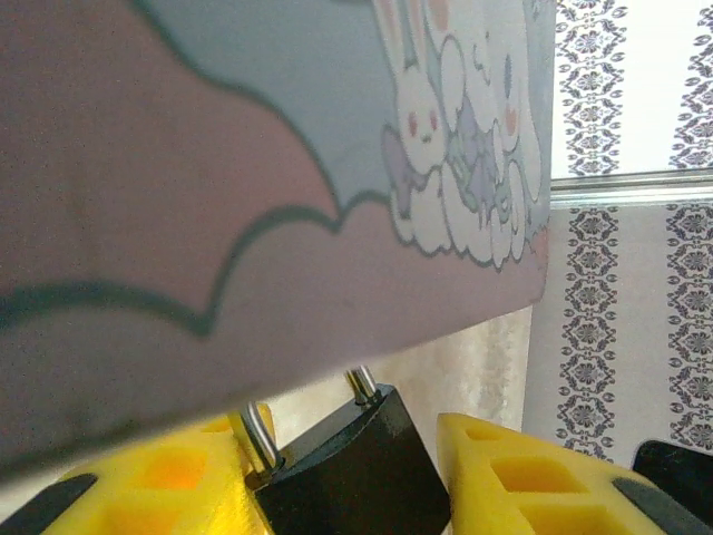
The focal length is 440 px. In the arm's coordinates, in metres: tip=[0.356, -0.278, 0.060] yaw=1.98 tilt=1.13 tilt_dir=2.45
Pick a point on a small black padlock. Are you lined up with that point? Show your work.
Small black padlock: at (345, 479)
Where the gripper would land if it went straight down: (200, 398)
Offset right in the image ≈ -0.019 m (measured in the arm's xy plane; from this camera angle, the point appears right of the landing spot)
Offset up in the image ≈ -0.001 m
Image right, in the arm's axes = (cos(yaw), sin(yaw)) = (cos(1.98), sin(1.98)) = (-0.398, 0.917)
Image up, in the arm's axes = (-sin(yaw), cos(yaw)) = (-0.917, -0.398)
Move = offset right × image right + offset up × image up = -0.019 × (-0.398, 0.917) + (-0.001) × (-0.917, -0.398) = (0.008, -0.017) m
Target = tip + move = (0.356, -0.278) + (0.008, -0.017) = (0.364, -0.295) m
Distance to move = √(0.008² + (-0.017)²) = 0.019 m
Lined up (within 0.02 m)? 0.019 < 0.02, so yes
